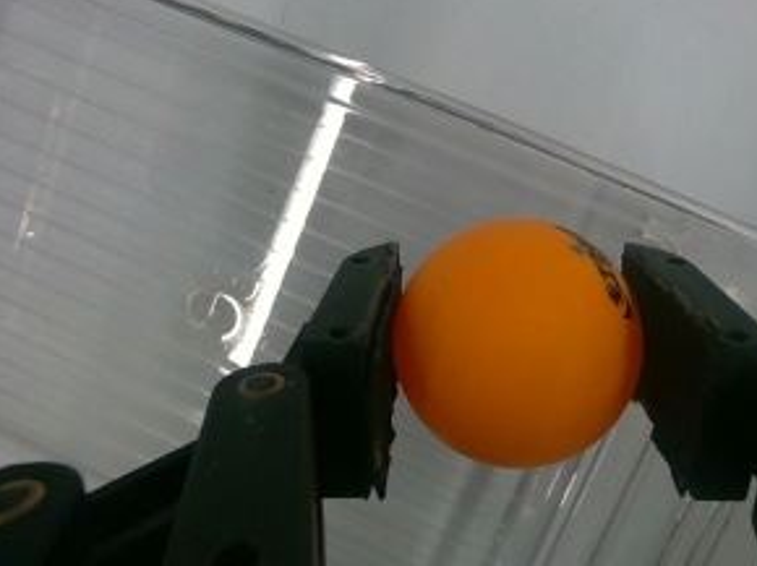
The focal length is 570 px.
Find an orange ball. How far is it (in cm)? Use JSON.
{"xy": [518, 329], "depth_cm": 6.9}
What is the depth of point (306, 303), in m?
0.18
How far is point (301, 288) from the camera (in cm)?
18.2
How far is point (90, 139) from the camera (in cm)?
18.5
